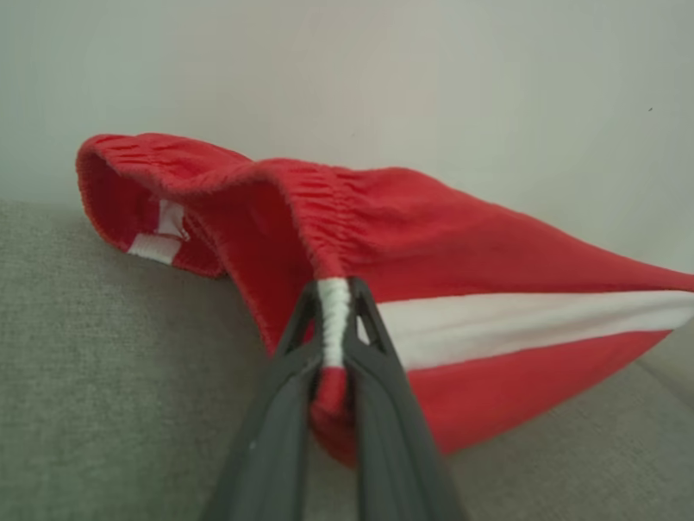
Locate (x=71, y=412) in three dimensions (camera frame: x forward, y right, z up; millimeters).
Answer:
(90, -61, -34)

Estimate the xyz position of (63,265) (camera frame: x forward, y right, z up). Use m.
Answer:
(0.129, -0.090, -0.002)

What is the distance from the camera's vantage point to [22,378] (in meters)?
0.091

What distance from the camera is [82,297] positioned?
0.121 meters

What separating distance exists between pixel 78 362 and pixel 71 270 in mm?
41

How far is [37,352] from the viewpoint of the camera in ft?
0.321

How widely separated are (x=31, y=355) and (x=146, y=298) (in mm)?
42

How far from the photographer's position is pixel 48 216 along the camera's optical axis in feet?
0.493

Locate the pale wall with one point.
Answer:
(327, 37)

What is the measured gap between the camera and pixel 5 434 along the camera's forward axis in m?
0.080

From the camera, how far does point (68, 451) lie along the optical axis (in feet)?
0.274

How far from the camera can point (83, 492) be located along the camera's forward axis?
0.079m

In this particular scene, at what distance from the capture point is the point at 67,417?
8.9 cm
